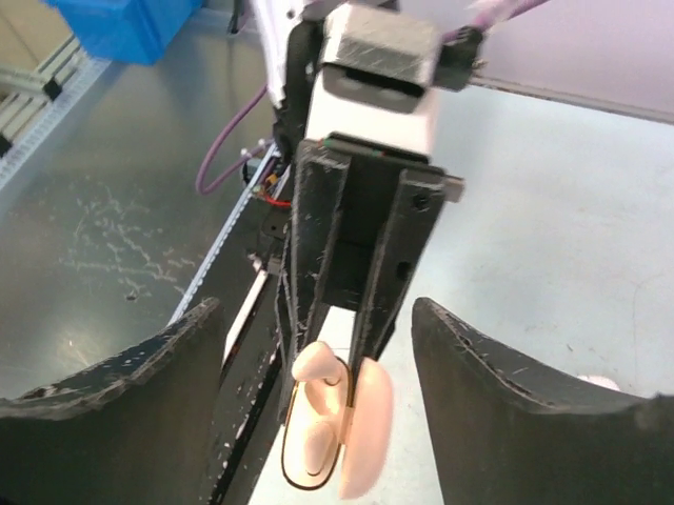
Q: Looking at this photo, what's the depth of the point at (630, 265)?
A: 20.0 inches
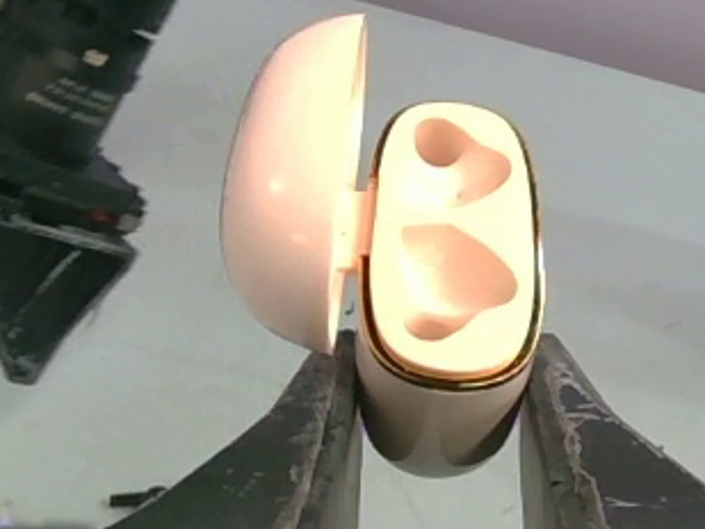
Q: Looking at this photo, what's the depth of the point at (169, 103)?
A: 29.4 inches
